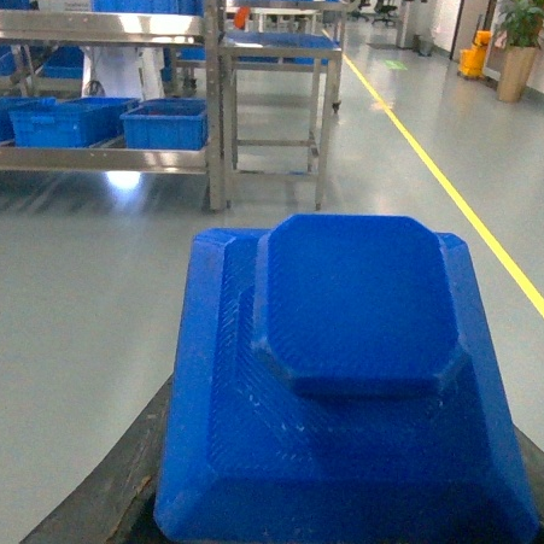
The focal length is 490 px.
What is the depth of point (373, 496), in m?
0.061
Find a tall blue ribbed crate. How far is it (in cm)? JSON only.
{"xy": [340, 414], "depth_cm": 6.2}
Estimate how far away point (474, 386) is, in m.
0.067
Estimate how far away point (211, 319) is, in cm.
6.8
